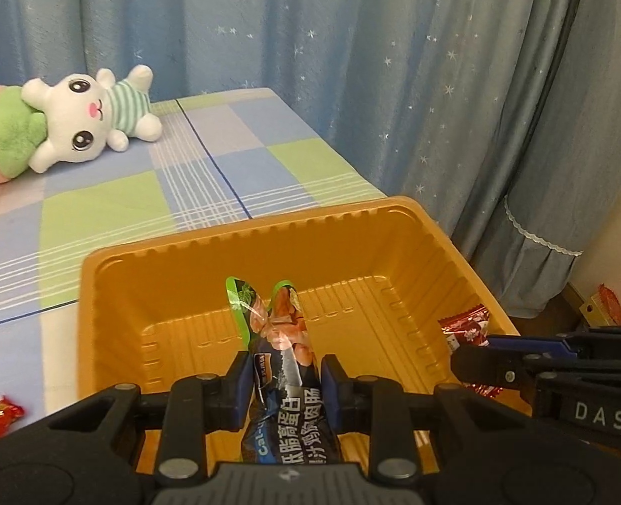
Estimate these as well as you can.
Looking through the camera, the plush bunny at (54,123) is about 37.2 centimeters away.
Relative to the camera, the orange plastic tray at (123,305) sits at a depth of 25.0 centimeters.
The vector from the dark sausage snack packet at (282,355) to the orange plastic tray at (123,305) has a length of 16.3 centimeters.
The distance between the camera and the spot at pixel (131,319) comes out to 25.7 centimeters.
